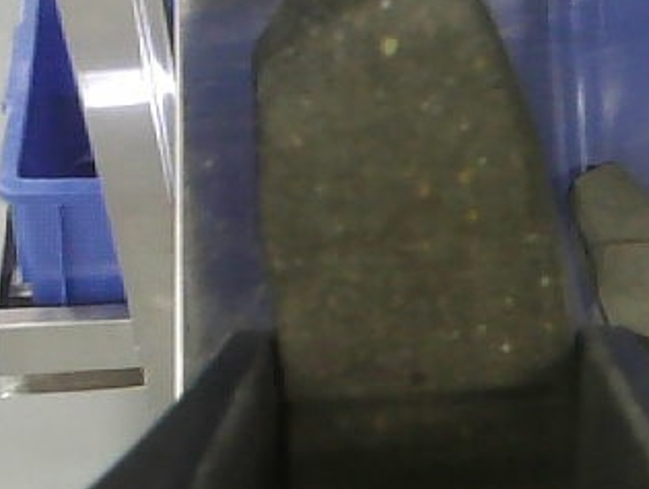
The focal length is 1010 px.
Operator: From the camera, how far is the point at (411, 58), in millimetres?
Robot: roughly 110 millimetres
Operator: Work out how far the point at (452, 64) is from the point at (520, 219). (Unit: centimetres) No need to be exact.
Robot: roughly 2 centimetres
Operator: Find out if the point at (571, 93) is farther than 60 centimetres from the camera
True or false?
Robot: false
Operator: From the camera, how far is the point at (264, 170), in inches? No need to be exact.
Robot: roughly 4 inches
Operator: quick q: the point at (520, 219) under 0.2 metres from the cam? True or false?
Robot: true
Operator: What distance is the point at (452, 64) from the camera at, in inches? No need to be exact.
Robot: roughly 4 inches
